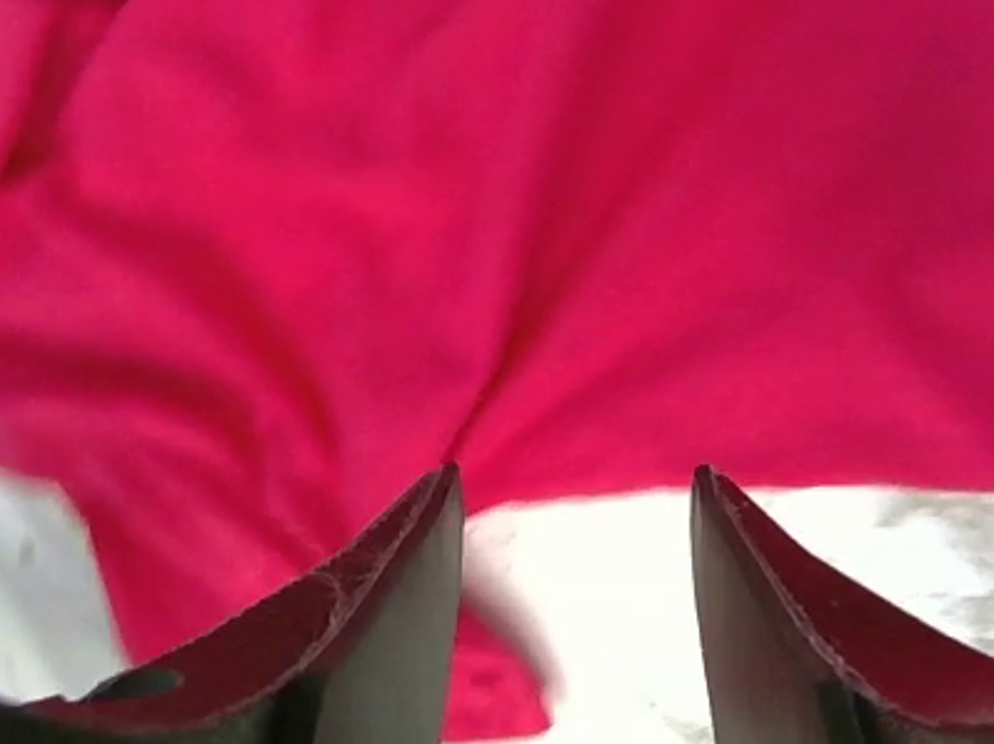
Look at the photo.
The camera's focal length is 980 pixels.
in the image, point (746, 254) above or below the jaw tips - above
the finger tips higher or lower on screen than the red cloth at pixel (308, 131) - lower
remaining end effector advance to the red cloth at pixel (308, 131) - 12.3 cm
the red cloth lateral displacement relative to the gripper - left by 6.7 cm
